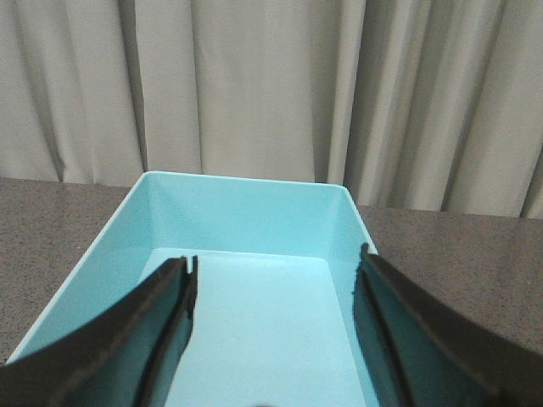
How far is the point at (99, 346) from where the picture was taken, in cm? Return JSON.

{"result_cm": 7.1}

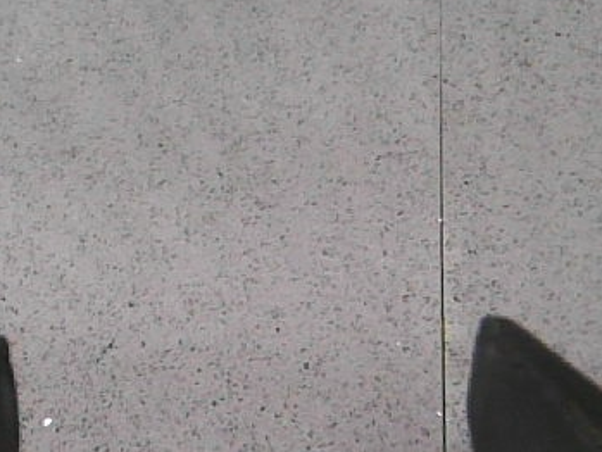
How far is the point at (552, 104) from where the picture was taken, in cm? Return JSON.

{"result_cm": 43.2}

